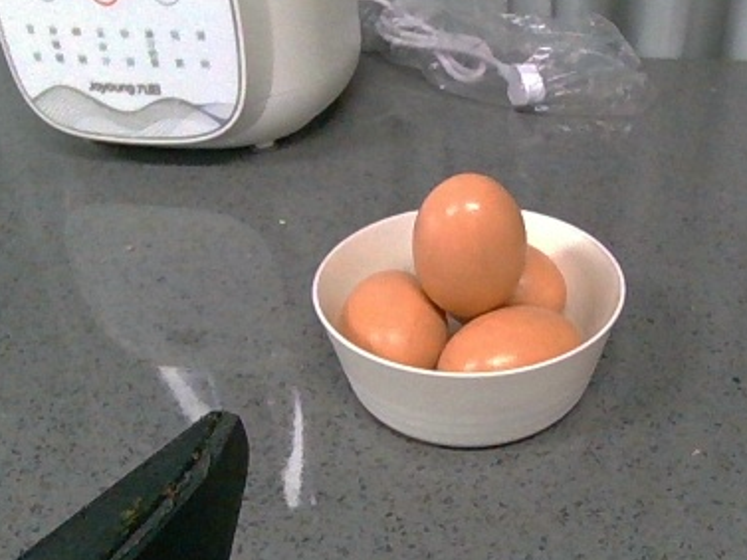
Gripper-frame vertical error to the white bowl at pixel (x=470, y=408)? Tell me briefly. Move the gripper 10.8 cm down.
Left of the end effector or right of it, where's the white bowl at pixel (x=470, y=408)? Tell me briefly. Hmm, left.
